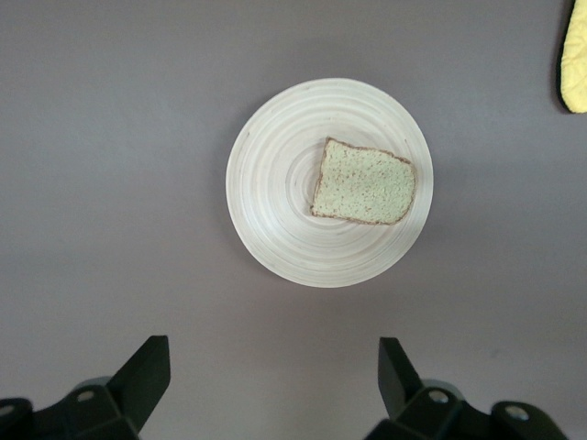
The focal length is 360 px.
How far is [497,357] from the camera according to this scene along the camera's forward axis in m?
0.637

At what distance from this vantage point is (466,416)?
102 mm

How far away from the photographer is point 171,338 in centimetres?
57.9

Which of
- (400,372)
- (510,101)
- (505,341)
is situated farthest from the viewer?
(505,341)

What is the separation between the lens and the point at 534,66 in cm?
54.3

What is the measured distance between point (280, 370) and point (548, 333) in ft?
1.594

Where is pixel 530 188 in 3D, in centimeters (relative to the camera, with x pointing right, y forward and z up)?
(38.6, 58.1, 5.9)

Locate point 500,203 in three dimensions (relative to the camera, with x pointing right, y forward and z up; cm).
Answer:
(33.6, 58.2, 3.4)

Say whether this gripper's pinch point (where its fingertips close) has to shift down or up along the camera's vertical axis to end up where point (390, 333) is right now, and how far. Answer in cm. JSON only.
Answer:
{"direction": "down", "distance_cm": 12.6}

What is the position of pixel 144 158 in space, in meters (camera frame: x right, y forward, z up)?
(-0.224, 0.522, 0.097)

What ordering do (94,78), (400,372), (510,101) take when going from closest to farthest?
(400,372)
(94,78)
(510,101)

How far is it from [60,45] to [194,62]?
0.591ft

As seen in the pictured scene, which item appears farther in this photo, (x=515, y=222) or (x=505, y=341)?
(x=505, y=341)

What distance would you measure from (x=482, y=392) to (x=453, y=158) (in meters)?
0.435

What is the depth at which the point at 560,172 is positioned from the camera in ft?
1.901

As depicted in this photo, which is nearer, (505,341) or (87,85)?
(87,85)

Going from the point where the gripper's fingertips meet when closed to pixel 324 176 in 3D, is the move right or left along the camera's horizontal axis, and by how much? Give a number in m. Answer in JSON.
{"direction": "right", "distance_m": 0.052}

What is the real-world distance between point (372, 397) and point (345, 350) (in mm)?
108

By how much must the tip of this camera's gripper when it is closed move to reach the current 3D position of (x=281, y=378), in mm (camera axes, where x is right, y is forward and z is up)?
(-16, 445, -203)

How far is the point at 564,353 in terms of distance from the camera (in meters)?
0.647

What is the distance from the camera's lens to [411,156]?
526mm

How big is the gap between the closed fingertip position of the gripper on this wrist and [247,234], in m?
0.372

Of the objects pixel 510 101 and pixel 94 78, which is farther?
pixel 510 101

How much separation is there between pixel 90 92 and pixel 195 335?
15.76 inches

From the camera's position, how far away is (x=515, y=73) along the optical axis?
0.543 metres

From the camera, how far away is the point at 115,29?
48.5cm

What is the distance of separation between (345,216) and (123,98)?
0.363 metres
